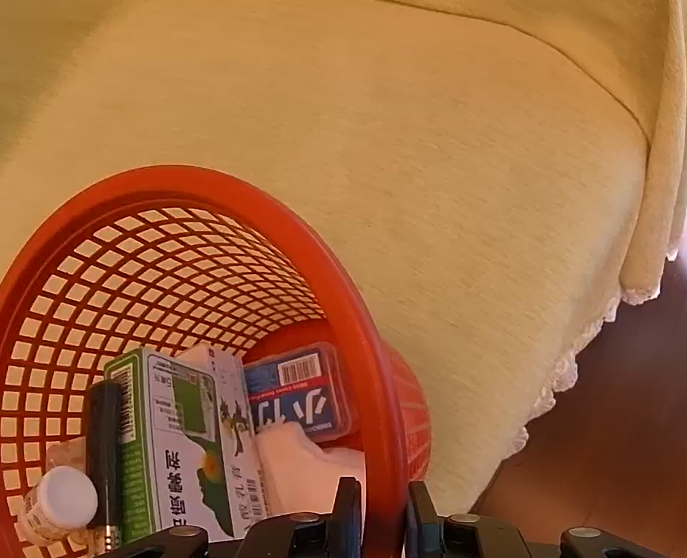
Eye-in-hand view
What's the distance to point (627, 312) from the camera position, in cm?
70cm
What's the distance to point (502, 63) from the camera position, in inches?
17in
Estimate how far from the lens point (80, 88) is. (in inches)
20in
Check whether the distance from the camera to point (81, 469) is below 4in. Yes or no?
no
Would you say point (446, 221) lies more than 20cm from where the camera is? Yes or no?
yes
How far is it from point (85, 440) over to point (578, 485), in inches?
25in
